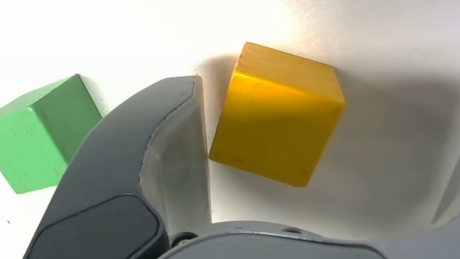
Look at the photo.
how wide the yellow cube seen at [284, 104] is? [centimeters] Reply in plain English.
The span of the yellow cube seen at [284, 104] from edge to edge is 3.7 centimeters.
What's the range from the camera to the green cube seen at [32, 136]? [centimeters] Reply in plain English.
The z-distance from the camera to the green cube seen at [32, 136] is 16.0 centimeters.
